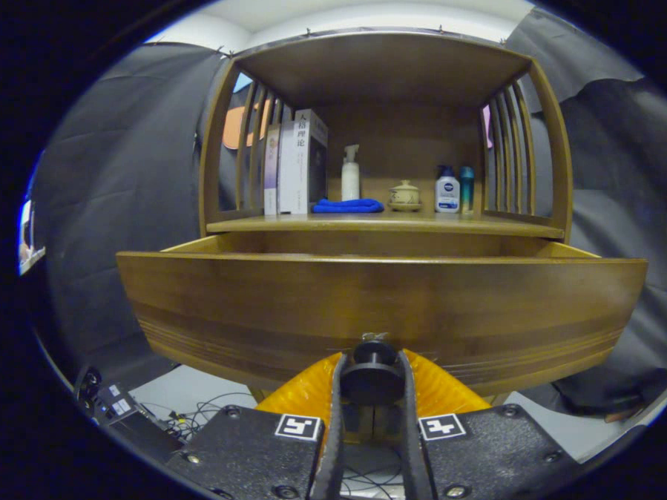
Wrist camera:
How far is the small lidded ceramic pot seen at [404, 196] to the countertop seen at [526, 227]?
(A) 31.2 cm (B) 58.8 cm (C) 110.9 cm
(A) 31.2 cm
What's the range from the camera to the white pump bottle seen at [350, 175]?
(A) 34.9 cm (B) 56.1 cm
(B) 56.1 cm
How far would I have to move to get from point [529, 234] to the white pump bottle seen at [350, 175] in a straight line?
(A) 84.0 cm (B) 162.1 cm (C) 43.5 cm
(C) 43.5 cm
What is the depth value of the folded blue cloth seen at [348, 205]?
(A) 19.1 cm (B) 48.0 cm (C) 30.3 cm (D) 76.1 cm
(B) 48.0 cm
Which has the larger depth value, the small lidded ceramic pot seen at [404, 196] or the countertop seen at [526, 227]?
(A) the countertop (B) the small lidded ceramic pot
(B) the small lidded ceramic pot
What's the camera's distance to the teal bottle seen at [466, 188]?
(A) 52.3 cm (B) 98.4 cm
(A) 52.3 cm
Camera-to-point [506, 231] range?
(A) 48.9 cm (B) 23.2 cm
(B) 23.2 cm
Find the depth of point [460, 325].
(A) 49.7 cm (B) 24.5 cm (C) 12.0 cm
(C) 12.0 cm
